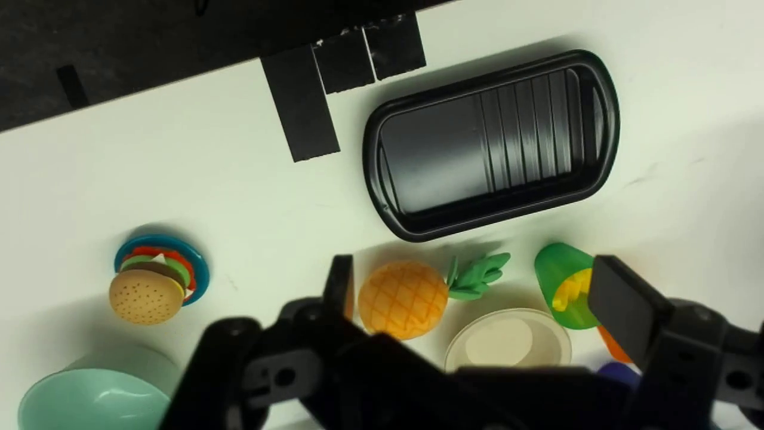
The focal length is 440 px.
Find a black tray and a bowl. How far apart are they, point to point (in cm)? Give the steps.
Black tray: pixel (489, 148), depth ≈ 46.4 cm
Bowl: pixel (515, 338), depth ≈ 57.3 cm
Gap across the image ≈ 24.0 cm
Depth gap = 57.3 - 46.4 = 10.9 cm
Straight-line distance = √(gap across the image² + depth gap²) = √(24.0² + 10.9²) = 26.4 cm
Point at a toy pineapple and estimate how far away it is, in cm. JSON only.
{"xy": [404, 293], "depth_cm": 45.9}
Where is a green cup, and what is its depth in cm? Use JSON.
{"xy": [561, 260], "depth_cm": 48.3}
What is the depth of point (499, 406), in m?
0.08
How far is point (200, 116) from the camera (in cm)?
43.7
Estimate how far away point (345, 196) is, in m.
0.48
